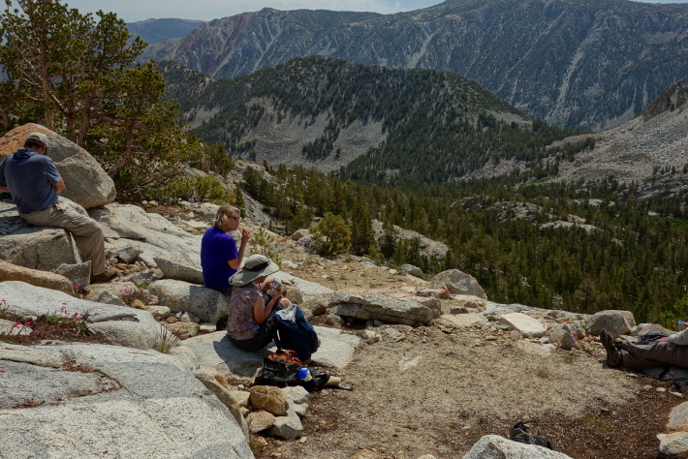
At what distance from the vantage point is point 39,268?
29.0ft

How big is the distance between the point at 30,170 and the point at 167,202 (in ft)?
32.7

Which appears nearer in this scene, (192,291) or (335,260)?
(192,291)

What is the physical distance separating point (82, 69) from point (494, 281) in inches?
1548

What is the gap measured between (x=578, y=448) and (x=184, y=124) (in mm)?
17240

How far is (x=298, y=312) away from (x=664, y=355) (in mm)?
5690

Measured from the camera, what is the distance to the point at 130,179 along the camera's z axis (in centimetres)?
1719

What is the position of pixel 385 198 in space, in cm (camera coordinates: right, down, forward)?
(526, -399, 6516)

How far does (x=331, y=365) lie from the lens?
7.78m

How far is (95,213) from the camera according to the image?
1287 centimetres

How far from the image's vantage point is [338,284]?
534 inches

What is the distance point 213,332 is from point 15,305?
2.85 metres

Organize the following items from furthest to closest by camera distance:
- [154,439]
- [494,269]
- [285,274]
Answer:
[494,269] → [285,274] → [154,439]

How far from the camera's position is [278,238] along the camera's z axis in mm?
18324

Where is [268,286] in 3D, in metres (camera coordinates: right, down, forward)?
(-1.13, 0.85, 7.92)

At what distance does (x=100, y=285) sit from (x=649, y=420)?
8866 mm

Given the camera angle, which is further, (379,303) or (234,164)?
(234,164)

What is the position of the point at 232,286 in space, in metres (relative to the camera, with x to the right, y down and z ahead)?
(-1.78, 0.90, 8.42)

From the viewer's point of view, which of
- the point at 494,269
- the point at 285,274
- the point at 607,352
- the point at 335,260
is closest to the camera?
the point at 607,352

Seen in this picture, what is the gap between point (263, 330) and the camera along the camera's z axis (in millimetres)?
7530

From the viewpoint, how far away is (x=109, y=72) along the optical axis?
57.6 ft

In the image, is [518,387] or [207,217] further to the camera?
[207,217]

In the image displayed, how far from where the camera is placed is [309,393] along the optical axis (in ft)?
22.2
